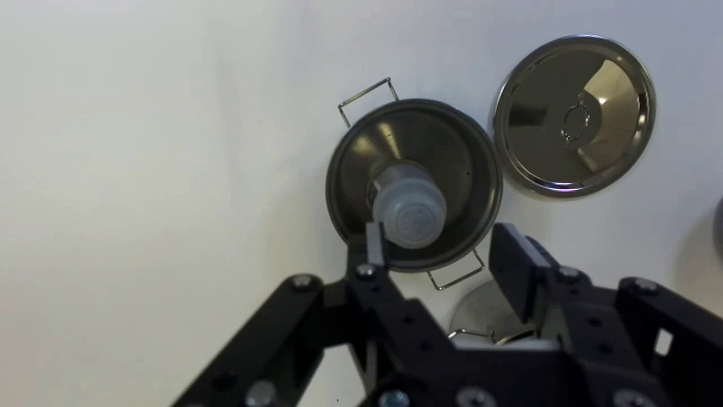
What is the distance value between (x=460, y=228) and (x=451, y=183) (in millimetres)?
28

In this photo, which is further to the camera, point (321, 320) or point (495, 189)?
point (495, 189)

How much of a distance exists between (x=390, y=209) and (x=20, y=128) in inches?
9.79

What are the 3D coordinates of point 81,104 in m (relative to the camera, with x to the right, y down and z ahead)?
(-0.177, -0.063, 0.262)

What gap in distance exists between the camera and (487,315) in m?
0.265

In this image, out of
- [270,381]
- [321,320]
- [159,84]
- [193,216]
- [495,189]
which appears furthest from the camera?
[193,216]

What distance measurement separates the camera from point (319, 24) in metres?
0.248

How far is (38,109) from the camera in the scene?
26.3cm

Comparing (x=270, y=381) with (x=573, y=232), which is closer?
(x=270, y=381)

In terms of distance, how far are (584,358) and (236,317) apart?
0.843 feet

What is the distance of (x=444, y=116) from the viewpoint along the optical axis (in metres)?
0.235

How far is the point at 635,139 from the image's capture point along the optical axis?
0.846 ft

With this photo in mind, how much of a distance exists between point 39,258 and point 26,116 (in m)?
0.097

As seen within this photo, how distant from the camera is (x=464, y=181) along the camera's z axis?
24.9 cm

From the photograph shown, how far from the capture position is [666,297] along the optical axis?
4.53 inches

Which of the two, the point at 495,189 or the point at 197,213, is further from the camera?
the point at 197,213

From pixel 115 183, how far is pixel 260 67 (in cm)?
12.4

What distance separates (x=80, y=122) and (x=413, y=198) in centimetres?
22.1

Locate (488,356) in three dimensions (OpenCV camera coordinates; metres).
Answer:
(0.028, 0.034, 0.092)

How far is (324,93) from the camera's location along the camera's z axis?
0.257m

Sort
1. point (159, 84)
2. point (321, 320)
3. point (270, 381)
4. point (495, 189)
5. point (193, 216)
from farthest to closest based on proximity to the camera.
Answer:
point (193, 216) → point (159, 84) → point (495, 189) → point (321, 320) → point (270, 381)

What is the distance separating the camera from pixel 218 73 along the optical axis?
25.5 centimetres

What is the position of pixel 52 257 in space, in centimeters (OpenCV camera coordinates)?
(-21.5, 3.7, 28.8)
